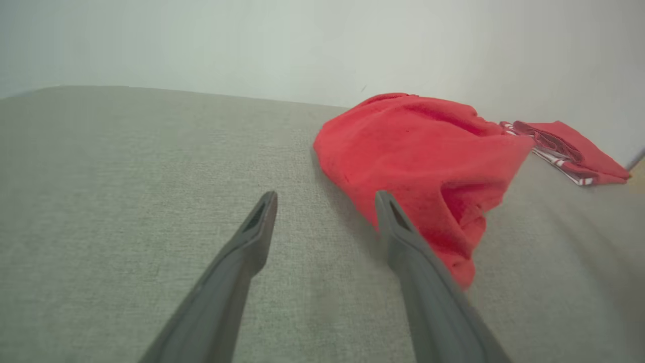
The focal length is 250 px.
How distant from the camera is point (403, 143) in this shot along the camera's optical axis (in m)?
0.206

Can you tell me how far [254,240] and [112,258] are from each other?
5.49 inches

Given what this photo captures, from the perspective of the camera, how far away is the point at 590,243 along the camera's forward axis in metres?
0.245

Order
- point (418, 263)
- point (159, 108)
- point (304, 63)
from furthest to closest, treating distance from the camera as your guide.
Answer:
point (304, 63), point (159, 108), point (418, 263)

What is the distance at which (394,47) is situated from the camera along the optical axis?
551mm

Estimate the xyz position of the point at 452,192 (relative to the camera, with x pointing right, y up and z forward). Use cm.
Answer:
(9.2, -0.1, 17.2)

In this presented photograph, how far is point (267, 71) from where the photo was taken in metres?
0.540

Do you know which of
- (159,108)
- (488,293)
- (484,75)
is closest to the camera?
(488,293)

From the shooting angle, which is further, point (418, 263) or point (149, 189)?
point (149, 189)

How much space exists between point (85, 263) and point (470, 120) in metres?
0.324

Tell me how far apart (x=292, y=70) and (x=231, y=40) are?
5.39 inches

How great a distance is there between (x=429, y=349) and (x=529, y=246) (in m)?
0.236

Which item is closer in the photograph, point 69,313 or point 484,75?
point 69,313

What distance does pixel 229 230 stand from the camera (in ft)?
0.598

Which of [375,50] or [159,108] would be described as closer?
[159,108]

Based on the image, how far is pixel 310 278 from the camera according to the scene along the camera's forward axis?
0.548 feet

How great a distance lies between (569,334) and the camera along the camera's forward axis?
6.63 inches

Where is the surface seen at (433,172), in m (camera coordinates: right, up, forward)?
(0.079, 0.014, 0.173)

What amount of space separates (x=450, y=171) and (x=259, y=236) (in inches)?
5.76

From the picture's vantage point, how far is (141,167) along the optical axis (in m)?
0.217

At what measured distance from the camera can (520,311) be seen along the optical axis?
0.176m

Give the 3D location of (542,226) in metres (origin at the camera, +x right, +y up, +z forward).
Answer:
(0.234, -0.037, 0.250)

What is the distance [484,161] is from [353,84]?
0.475 m
